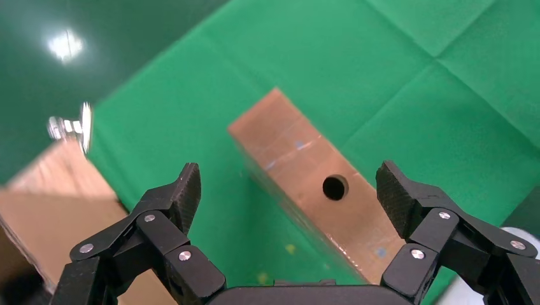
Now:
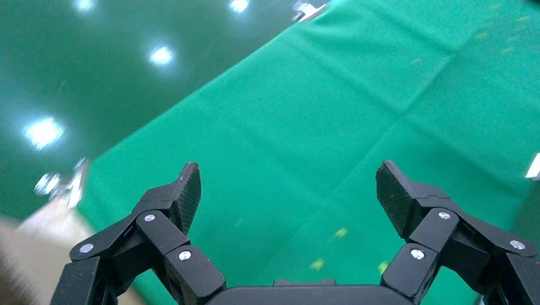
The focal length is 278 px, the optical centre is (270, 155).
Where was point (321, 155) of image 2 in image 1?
[334, 104]
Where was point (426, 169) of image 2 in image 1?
[448, 125]
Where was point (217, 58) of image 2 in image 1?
out of view
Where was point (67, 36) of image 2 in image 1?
out of view
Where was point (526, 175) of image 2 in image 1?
out of view
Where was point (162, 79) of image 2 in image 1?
[163, 9]
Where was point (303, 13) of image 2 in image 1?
out of view
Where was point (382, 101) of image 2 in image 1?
[414, 40]
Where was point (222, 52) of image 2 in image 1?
out of view
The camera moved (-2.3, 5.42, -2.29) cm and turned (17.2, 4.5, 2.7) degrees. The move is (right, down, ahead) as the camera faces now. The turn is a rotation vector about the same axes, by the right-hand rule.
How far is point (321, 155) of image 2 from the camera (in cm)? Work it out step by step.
Match in image 1: (334, 104)
Lens distortion: small
Without the rotation = (334, 104) rotated by (-17.2, -4.5, -2.7) degrees = (310, 186)
Disparity in y = 186 − 155 = 31 px
Pixels from centre = 186 − 155 = 31 px
Depth = (focal length × move down − pixels from centre × move ahead) / disparity = (278 × 5.42 − 31 × (-2.29)) / 31 = (1506.76 − (-70.99)) / 31 = 1577.75 / 31 = 50.9 cm
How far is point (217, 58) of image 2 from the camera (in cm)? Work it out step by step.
Match in image 1: out of view, so can't triangulate
Depth by eye ≈ 56.8 cm
